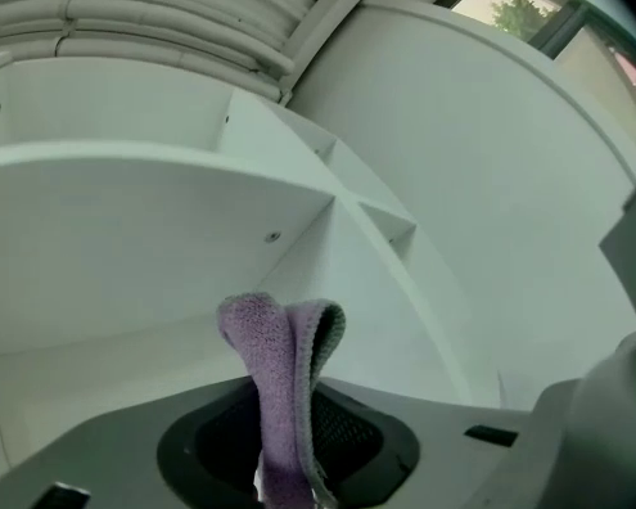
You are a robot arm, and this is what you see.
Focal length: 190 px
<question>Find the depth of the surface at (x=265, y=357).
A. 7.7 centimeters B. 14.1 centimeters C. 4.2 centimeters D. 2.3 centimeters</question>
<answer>A</answer>
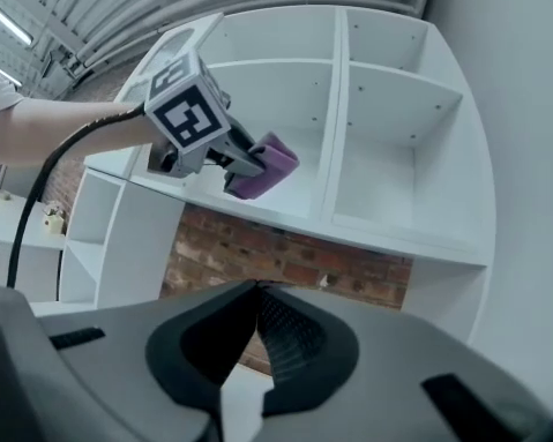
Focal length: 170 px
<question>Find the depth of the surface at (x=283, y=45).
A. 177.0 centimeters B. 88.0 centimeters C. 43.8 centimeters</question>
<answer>C</answer>
